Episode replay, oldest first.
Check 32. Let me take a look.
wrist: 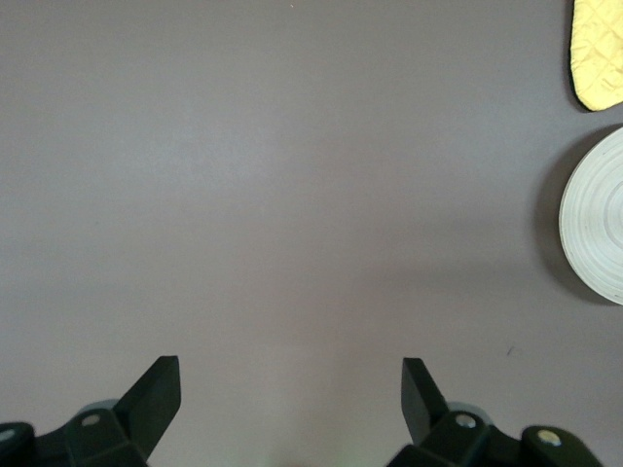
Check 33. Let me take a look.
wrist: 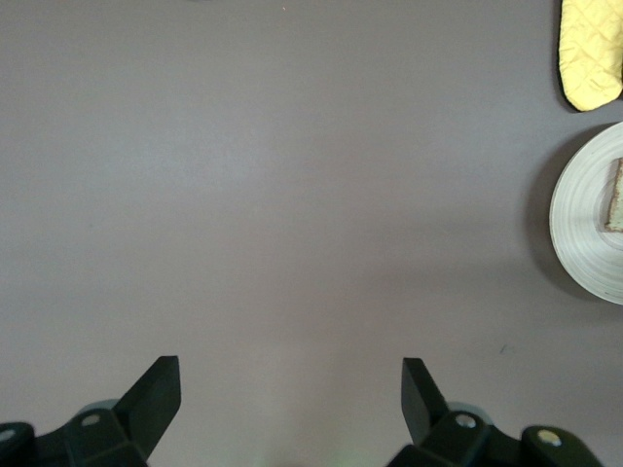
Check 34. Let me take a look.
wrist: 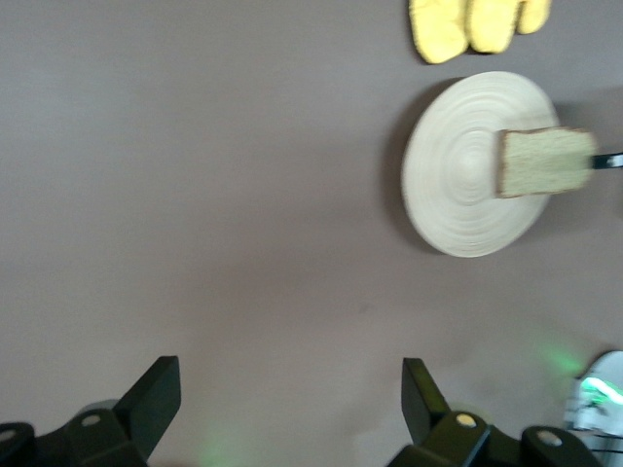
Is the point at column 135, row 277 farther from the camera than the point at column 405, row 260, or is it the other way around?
The point at column 405, row 260 is further away.
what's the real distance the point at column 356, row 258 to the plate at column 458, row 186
About 21.3 cm.
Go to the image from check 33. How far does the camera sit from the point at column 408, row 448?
8.8 cm from the camera.
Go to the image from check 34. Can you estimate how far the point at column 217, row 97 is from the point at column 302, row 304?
Straight line: 34.4 cm.
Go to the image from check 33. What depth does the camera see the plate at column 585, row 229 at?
It's about 61.2 cm away.
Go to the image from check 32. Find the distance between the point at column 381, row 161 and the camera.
Roughly 62.0 cm.
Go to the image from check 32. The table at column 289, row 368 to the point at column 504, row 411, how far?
Estimated: 39.6 cm.
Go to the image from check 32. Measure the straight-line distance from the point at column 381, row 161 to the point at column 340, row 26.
Around 22.0 cm, point to point.
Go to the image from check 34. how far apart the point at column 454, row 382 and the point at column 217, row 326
Somewhere around 52.0 cm.
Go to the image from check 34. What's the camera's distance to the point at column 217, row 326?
That's 60.0 cm.
